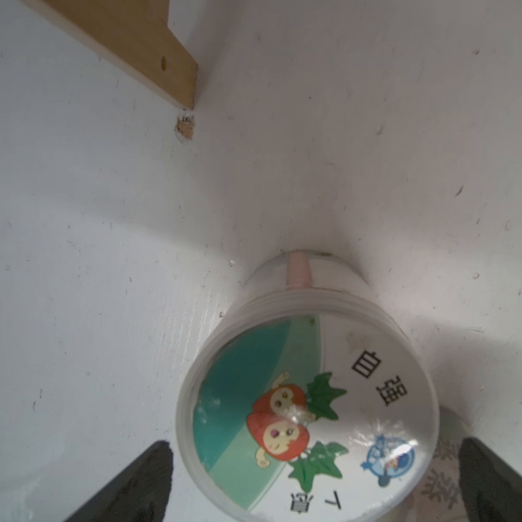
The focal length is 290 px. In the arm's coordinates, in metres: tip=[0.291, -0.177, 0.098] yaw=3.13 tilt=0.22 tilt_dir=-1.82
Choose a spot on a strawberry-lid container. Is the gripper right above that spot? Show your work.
Strawberry-lid container: at (305, 406)
Spot straight below the gripper: (303, 446)
Gap right in the picture ≈ 0.001 m
Gap up in the picture ≈ 0.016 m
Picture right, in the arm's axes = (cos(yaw), sin(yaw)) = (cos(3.13), sin(3.13)) = (-1.000, 0.012)
Picture up, in the arm's axes = (-sin(yaw), cos(yaw)) = (-0.012, -1.000)
Move = gap right × picture right + gap up × picture up = 0.001 × (-1.000, 0.012) + 0.016 × (-0.012, -1.000) = (-0.001, -0.016) m
Target = tip + move = (0.291, -0.177) + (-0.001, -0.016) = (0.290, -0.193) m
Distance to move = √((-0.001)² + (-0.016)²) = 0.016 m
Lined up (within 0.02 m)? 0.016 < 0.02, so yes
